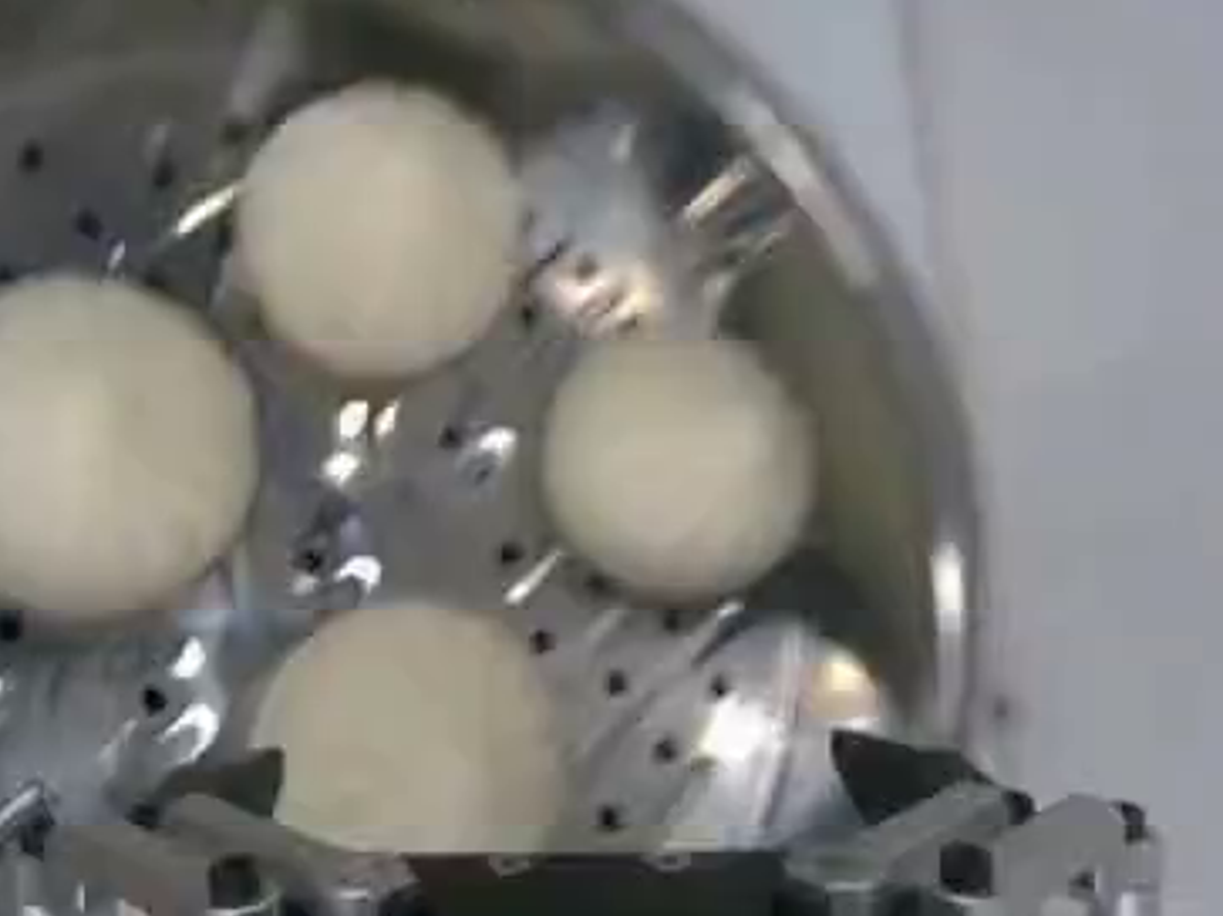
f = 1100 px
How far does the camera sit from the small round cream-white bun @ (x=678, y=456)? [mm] 269
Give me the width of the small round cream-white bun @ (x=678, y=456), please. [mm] 68
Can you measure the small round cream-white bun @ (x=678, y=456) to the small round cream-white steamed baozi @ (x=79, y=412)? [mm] 137
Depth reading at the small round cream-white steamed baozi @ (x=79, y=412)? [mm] 221
